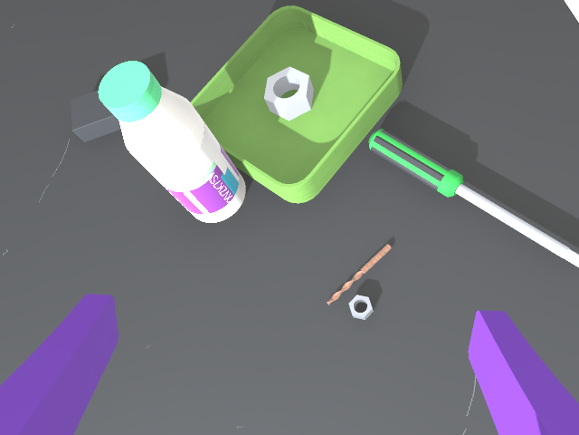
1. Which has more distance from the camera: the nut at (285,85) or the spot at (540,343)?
nut at (285,85)
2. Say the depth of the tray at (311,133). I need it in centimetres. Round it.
39
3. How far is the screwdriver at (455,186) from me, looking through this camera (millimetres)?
336
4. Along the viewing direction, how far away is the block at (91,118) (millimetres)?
434
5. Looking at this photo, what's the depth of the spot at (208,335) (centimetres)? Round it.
35
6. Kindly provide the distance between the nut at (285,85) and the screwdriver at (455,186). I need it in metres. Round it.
0.15
